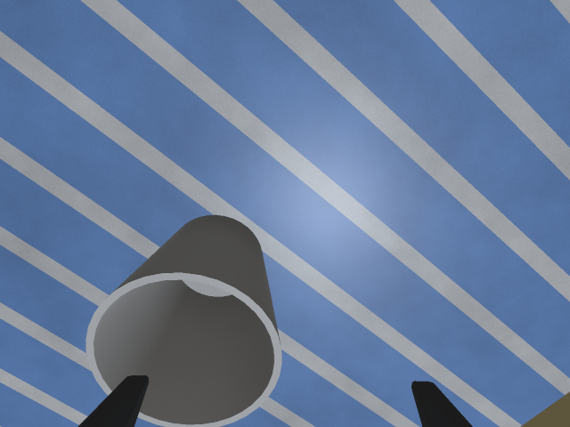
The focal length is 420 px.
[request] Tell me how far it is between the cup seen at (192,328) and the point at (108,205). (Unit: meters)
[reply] Roughly 0.082 meters
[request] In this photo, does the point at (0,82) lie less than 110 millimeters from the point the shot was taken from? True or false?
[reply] False
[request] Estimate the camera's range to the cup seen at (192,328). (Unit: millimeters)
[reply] Roughly 225 millimeters
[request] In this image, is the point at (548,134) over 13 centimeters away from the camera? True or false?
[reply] True
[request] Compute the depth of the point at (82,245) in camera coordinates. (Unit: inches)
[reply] Roughly 9.5 inches
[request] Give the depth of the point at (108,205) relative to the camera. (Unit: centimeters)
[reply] Roughly 23.3 centimeters
